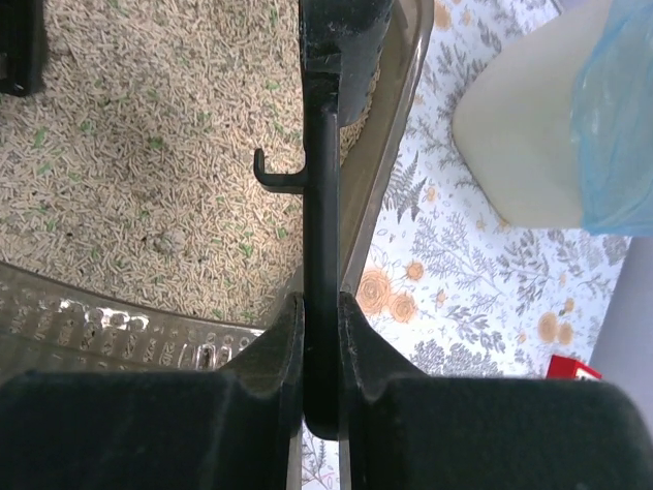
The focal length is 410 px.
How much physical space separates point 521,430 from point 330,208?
108mm

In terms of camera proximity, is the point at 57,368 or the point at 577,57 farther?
the point at 577,57

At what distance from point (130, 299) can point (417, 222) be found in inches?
10.56

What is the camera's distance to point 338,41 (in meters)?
0.119

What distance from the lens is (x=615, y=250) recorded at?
59.7 centimetres

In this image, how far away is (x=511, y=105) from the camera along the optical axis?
0.365 metres

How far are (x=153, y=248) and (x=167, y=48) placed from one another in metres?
0.142

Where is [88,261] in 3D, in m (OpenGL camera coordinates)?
(-0.154, -0.010, -0.261)

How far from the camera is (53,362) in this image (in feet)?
0.823

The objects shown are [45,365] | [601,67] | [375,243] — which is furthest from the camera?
[375,243]

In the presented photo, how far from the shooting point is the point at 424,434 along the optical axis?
1.34 inches

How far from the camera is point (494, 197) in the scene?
44.9 cm

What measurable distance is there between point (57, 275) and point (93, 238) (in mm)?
31

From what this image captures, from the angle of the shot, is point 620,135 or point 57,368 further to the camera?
point 620,135

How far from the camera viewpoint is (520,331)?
0.483 meters

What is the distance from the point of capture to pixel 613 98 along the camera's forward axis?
289 millimetres

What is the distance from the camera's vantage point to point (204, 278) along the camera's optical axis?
0.973 feet

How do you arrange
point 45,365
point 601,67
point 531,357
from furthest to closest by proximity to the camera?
1. point 531,357
2. point 601,67
3. point 45,365

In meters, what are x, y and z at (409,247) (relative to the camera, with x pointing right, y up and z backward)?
(0.082, -0.003, -0.402)

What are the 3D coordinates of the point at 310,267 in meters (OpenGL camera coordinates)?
(-0.005, -0.007, -0.133)

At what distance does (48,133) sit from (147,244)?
0.092 metres

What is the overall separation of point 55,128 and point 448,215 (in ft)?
1.151

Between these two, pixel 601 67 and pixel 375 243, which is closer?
pixel 601 67
